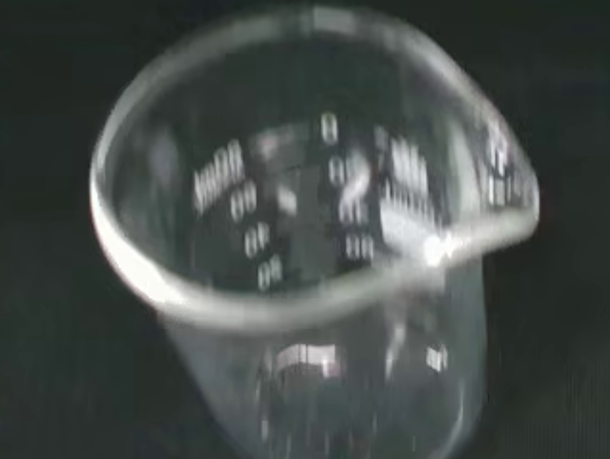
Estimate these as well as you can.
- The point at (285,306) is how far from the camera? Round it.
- 15 centimeters
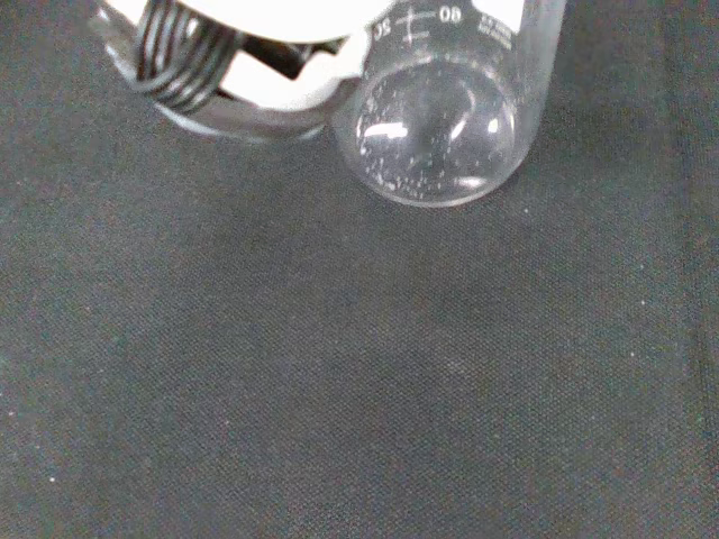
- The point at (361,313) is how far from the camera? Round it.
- 16 centimeters
